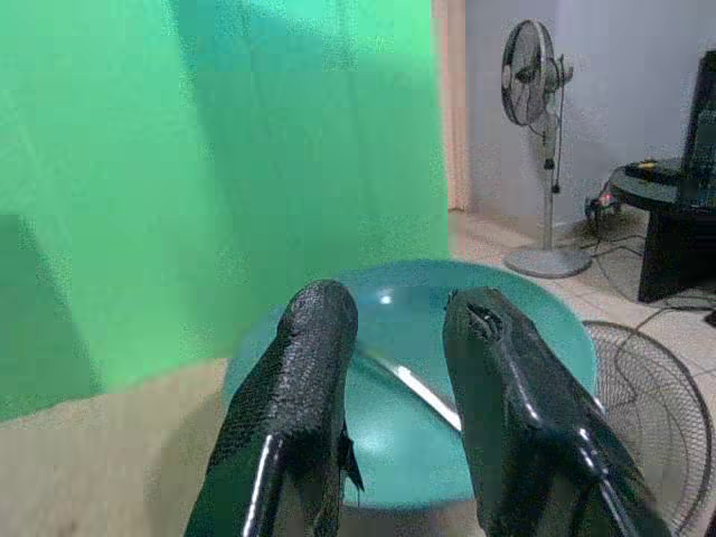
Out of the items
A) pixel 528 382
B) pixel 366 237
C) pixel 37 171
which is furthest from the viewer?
pixel 366 237

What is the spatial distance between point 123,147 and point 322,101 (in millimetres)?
175

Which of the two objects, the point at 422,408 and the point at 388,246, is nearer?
the point at 422,408

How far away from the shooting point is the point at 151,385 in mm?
442

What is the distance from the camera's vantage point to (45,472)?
1.169 feet

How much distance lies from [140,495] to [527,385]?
0.337m

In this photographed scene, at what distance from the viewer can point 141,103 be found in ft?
1.242

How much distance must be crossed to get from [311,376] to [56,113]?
0.406 m

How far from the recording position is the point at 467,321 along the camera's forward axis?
0.083 m

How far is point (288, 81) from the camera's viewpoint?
1.321ft

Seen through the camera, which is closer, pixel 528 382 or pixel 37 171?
pixel 528 382

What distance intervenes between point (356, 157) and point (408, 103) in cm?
7.2

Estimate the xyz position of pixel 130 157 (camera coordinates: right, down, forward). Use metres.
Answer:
(-0.197, -0.097, 0.390)

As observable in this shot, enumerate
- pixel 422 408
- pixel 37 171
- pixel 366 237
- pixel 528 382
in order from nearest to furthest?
pixel 528 382, pixel 422 408, pixel 37 171, pixel 366 237

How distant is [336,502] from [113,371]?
44.7cm

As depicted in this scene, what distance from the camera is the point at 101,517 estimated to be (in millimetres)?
306

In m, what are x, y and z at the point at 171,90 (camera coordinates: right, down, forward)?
(-0.158, -0.150, 0.381)

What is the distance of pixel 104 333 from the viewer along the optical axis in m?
0.432

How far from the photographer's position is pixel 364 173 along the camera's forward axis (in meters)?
0.451

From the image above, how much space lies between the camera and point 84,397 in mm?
444

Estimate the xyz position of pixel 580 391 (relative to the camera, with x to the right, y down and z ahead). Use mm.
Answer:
(32, 17, 67)

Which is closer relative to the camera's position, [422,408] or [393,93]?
[422,408]

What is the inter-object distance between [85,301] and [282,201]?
200mm
